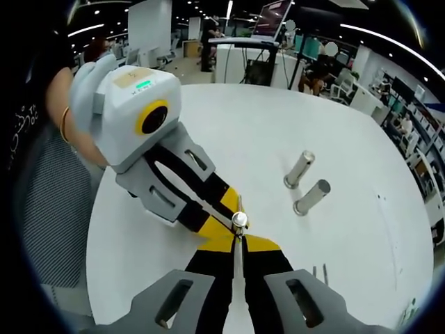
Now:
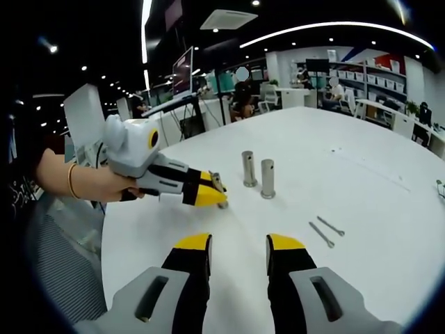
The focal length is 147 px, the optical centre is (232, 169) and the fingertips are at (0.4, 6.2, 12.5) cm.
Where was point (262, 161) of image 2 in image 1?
[320, 181]
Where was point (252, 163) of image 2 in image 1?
[308, 167]
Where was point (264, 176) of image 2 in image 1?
[311, 193]
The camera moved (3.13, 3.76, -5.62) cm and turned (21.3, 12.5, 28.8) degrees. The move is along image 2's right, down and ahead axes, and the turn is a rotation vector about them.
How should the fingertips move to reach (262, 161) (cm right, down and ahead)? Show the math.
Same point in image 1: (320, 181)
Lens distortion: too large to triangulate
Depth by eye ≈ 21.6 cm
Right of the camera = (x - centre x) * depth / focal length = (262 - 232) * 21.6 / 147 = 4.4 cm
Down from the camera = (y - centre y) * depth / focal length = (161 - 169) * 21.6 / 147 = -1.2 cm
From the fingertips = (right, down, depth) - fingertips = (4.4, -1.2, 21.6) - (0.4, 6.2, 12.5) = (4.0, -7.4, 9.1) cm
Between the fingers? no
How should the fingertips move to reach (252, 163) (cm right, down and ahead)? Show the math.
Same point in image 1: (308, 167)
Lens distortion: too large to triangulate
Depth by eye ≈ 25.2 cm
Right of the camera = (x - centre x) * depth / focal length = (252 - 232) * 25.2 / 147 = 3.4 cm
Down from the camera = (y - centre y) * depth / focal length = (163 - 169) * 25.2 / 147 = -1.0 cm
From the fingertips = (right, down, depth) - fingertips = (3.4, -1.0, 25.2) - (0.4, 6.2, 12.5) = (3.0, -7.2, 12.7) cm
Between the fingers? no
